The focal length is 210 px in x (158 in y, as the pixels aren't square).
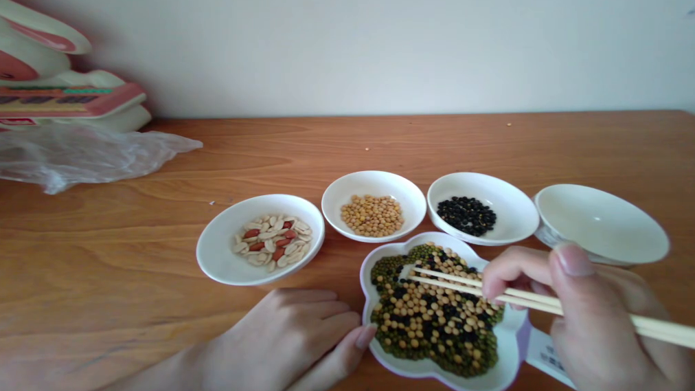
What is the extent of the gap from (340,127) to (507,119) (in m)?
0.38

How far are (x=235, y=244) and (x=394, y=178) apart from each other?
0.21 metres

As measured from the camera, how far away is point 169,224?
303 millimetres

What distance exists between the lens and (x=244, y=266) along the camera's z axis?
0.24 metres

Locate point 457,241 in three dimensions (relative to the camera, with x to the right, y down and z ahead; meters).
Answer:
(0.117, 0.065, 0.226)

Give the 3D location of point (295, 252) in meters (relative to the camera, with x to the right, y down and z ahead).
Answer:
(-0.057, 0.083, 0.254)

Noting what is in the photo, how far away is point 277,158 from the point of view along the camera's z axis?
0.38 m

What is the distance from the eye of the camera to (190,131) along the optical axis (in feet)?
1.44

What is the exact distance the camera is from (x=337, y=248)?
270 millimetres

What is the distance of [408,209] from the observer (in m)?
0.27

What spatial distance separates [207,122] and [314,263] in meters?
0.45

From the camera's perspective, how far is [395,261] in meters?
0.24

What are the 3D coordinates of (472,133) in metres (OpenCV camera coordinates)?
(0.254, -0.167, 0.401)

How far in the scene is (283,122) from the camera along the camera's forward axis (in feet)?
1.46

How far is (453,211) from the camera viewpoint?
0.28 m
